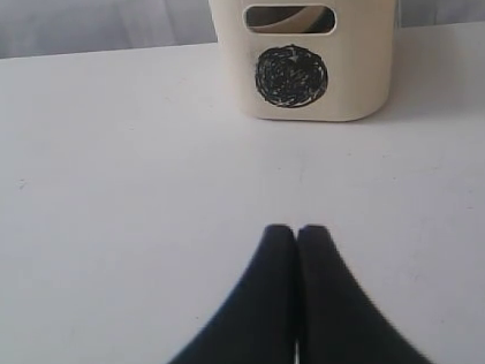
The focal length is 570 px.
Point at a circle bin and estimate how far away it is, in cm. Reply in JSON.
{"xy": [330, 76], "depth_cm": 49.3}
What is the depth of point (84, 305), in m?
0.357
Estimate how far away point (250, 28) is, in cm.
48.4
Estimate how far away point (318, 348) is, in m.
0.074
